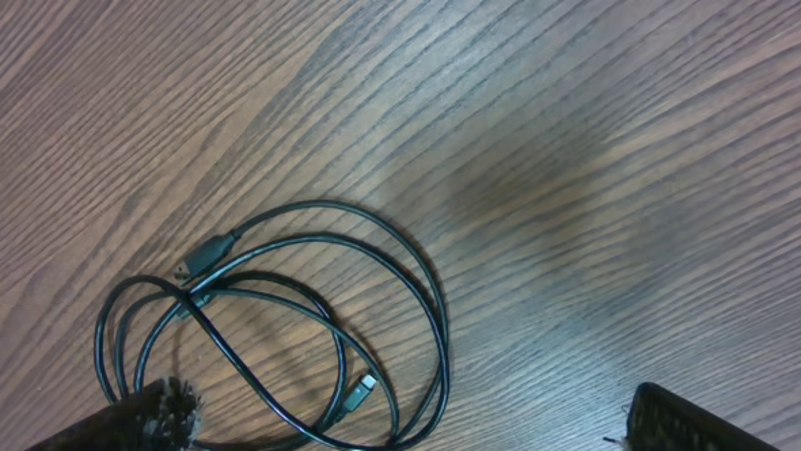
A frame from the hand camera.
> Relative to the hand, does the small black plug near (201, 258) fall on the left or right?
left
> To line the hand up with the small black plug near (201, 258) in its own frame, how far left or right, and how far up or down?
5.2 inches left; 1.9 inches down
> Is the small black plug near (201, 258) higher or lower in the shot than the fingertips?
higher
